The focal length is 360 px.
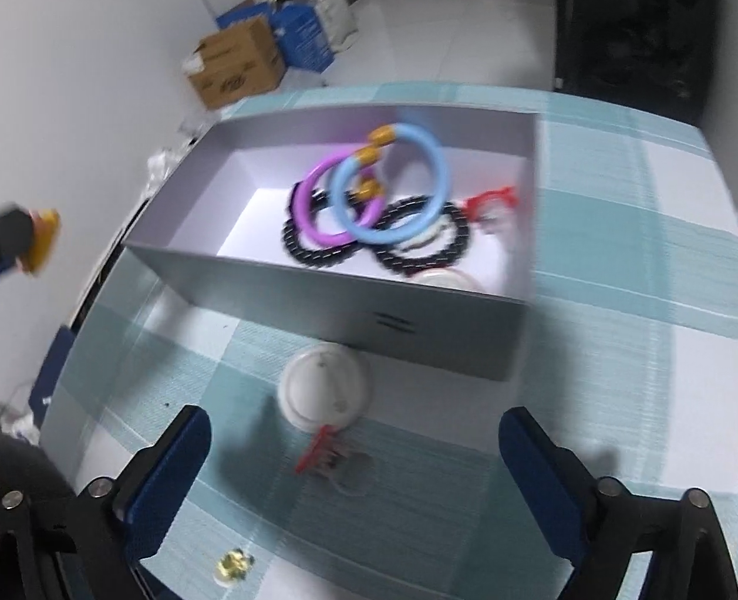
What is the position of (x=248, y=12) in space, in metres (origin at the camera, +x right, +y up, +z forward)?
(-0.405, 0.999, 0.907)

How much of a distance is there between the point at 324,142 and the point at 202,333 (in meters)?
0.126

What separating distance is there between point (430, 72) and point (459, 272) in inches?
46.72

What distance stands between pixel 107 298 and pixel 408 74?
1.197m

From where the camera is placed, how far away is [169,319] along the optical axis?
0.654 ft

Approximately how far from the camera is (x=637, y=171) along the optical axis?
17.3cm

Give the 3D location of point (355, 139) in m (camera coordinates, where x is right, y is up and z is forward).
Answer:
(-0.007, 0.084, 0.177)

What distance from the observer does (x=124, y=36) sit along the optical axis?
66.7 centimetres

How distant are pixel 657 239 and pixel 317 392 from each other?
0.640 ft

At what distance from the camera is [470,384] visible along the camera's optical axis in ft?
0.467

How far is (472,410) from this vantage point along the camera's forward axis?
5.39 inches

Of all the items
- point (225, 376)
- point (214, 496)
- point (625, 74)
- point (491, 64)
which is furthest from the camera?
point (491, 64)

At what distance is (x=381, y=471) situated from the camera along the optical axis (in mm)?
133

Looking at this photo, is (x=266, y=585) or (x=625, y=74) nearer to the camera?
(x=266, y=585)

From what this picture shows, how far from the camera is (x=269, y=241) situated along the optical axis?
0.688ft

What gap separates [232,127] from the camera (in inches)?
7.45

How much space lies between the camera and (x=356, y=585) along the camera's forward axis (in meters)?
0.110

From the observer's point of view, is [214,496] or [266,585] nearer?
[266,585]

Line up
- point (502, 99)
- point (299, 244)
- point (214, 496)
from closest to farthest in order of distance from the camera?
point (214, 496) → point (299, 244) → point (502, 99)

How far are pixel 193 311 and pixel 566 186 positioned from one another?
23.2cm

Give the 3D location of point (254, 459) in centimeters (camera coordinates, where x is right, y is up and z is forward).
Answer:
(-5.1, -7.2, 14.6)

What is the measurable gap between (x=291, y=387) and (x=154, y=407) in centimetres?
8.8

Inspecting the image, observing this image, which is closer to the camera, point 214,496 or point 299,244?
point 214,496
